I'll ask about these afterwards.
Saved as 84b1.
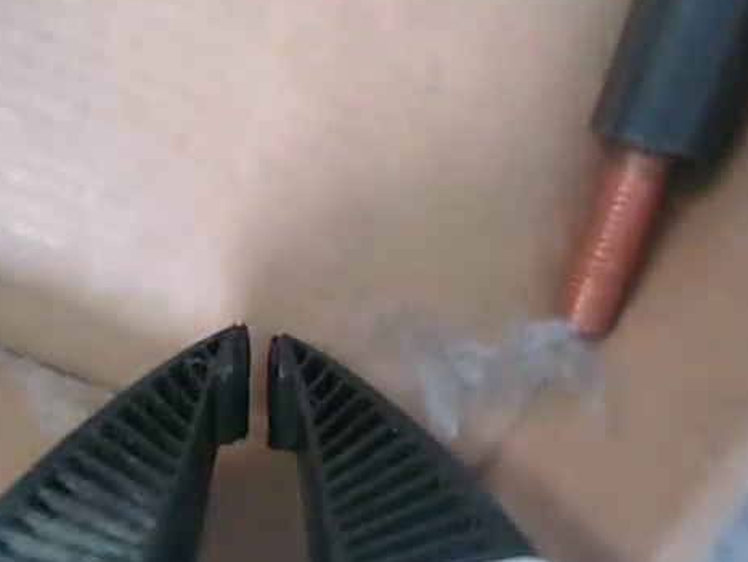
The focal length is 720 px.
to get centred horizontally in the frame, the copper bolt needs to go left.
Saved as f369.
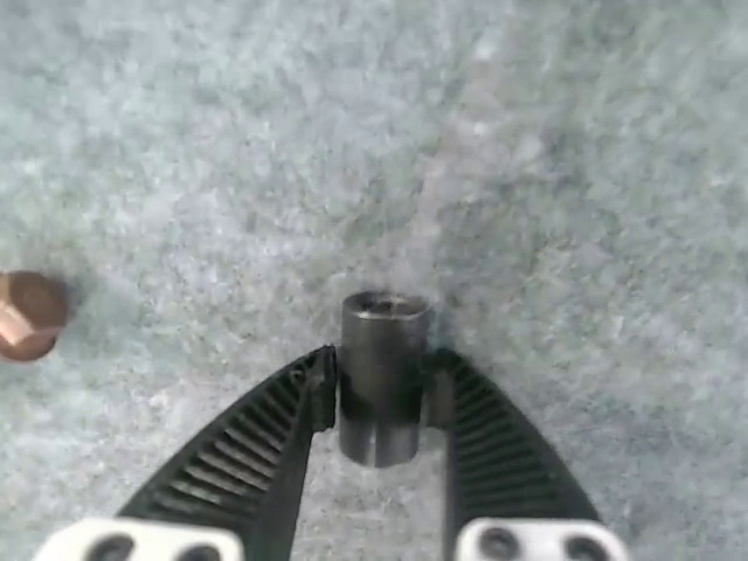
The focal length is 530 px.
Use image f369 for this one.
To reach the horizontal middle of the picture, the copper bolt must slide right.
